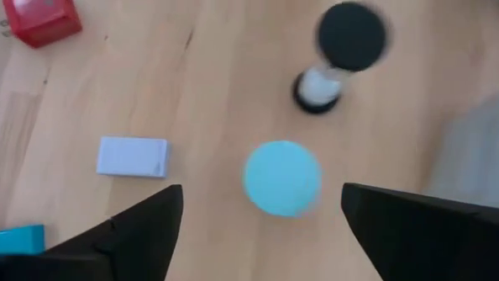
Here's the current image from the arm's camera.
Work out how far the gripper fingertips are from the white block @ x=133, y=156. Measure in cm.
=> 17.4 centimeters
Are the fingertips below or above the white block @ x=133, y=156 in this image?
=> Below
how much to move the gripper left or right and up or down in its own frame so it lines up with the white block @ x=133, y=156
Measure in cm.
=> Left by 10.6 centimeters, down by 3.6 centimeters
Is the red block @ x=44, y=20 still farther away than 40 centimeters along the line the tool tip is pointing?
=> No
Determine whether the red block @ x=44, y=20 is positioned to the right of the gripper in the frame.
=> No
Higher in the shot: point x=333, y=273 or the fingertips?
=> The fingertips
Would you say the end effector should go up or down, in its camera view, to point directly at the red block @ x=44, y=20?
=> Up
